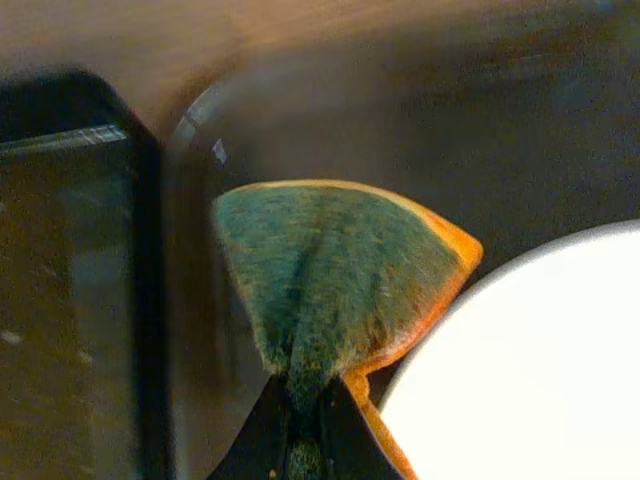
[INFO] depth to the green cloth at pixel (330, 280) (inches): 3
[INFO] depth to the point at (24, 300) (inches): 7
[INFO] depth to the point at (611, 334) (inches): 6
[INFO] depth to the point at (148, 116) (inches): 7
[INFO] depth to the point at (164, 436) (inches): 6
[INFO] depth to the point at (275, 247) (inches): 3
